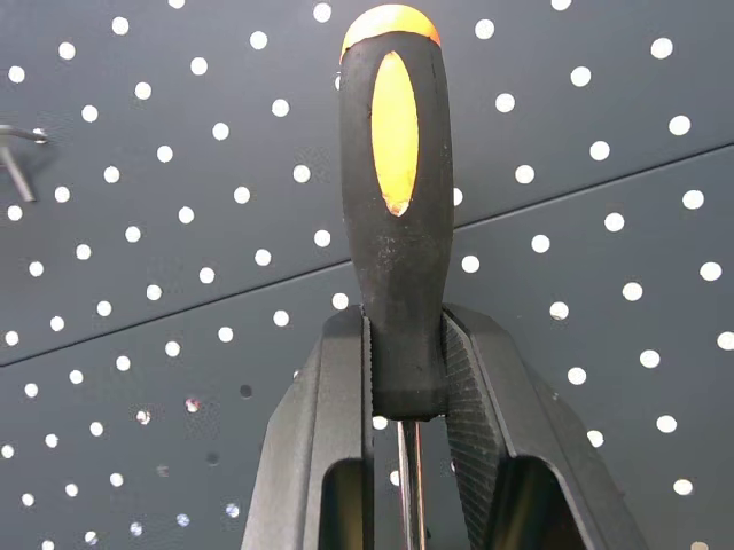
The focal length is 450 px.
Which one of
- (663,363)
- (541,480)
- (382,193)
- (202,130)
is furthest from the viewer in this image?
(202,130)

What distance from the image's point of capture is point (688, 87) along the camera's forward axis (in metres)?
0.14

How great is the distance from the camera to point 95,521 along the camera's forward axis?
177 mm

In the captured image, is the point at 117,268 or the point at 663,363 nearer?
the point at 663,363

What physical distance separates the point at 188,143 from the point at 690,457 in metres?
0.20

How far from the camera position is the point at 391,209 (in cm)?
8.3

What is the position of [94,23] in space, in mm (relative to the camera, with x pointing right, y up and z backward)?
(-102, 95, -167)

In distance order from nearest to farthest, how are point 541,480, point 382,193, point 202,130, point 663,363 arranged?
point 541,480, point 382,193, point 663,363, point 202,130

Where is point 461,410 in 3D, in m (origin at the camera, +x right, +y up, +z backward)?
(0.016, -0.023, -0.076)

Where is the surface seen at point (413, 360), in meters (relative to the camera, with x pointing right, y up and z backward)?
(0.009, -0.016, -0.085)

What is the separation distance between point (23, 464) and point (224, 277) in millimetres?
118

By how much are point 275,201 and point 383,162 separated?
8.3 cm

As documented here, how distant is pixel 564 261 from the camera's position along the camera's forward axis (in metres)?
0.14

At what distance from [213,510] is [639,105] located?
0.663 feet

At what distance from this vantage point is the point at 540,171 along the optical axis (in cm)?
14.4

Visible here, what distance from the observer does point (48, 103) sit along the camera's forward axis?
0.17 meters

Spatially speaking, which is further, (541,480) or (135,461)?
(135,461)

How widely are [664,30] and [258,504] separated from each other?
0.553 ft

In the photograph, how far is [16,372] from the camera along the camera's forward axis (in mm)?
180

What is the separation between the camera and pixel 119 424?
173mm

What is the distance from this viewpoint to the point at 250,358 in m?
0.16

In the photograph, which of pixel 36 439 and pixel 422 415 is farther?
pixel 36 439
